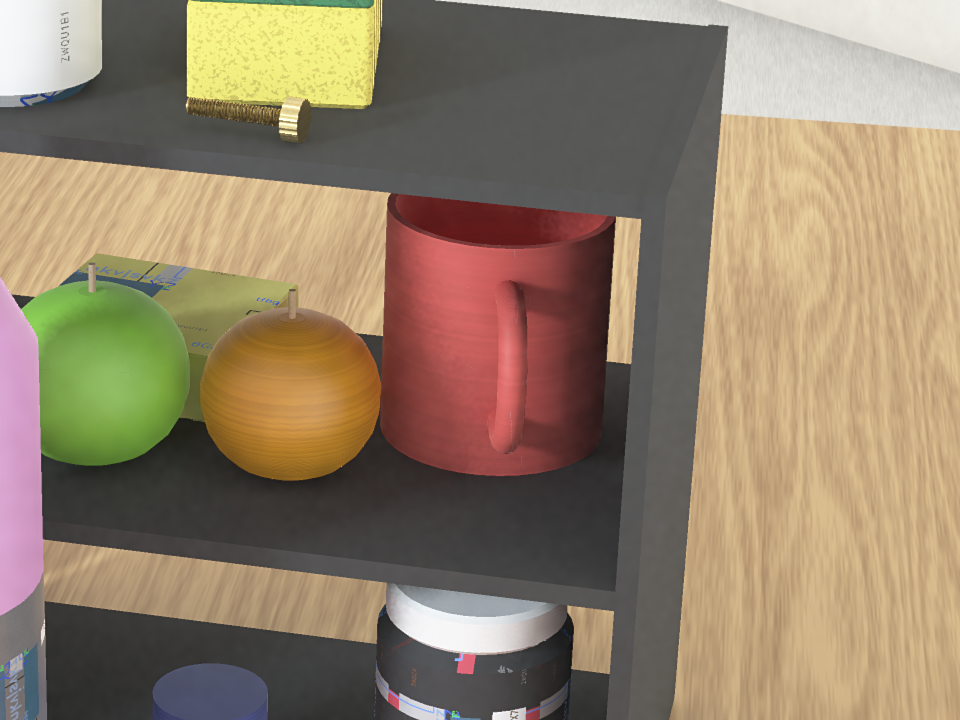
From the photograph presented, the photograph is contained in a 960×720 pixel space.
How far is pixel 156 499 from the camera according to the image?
98.0 centimetres

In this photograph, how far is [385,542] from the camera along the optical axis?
37.74 inches

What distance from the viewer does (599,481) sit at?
1008mm

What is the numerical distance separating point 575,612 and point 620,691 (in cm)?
27.3

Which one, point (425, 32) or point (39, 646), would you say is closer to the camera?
point (39, 646)

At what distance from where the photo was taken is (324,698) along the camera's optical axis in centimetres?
113.2

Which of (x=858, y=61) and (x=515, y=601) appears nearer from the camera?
(x=515, y=601)

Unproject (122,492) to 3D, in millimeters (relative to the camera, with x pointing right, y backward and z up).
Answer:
(-123, -984, -46)

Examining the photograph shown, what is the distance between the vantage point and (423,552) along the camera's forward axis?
3.127 feet

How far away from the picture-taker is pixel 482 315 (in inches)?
38.73

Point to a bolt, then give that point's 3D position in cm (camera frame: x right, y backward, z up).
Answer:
[283,118], at (-6.2, -90.2, 7.6)

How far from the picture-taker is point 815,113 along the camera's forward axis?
4023 mm

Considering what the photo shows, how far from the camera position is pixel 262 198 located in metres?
1.659

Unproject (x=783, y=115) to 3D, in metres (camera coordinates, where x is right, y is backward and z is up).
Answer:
(0.426, -4.009, 0.343)

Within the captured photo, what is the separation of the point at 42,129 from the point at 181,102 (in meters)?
0.052

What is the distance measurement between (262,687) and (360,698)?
8.9 centimetres

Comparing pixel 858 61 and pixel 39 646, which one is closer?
pixel 39 646

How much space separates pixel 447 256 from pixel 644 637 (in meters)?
0.147
